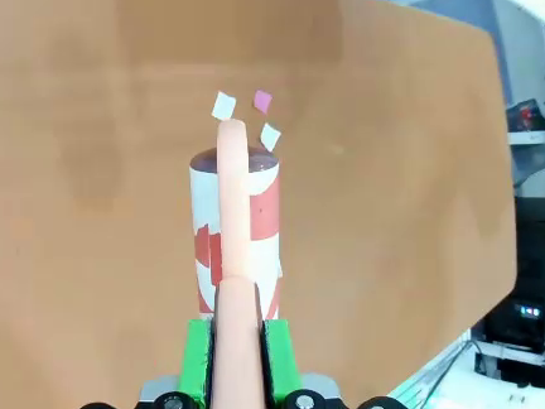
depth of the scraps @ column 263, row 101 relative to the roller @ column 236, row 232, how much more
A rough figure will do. 0.33 m
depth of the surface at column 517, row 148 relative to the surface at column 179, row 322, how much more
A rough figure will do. 1.63 m
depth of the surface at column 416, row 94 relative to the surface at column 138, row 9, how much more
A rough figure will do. 0.30 m
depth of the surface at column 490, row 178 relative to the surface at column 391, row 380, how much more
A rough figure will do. 0.22 m
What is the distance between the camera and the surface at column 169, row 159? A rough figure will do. 0.41 m
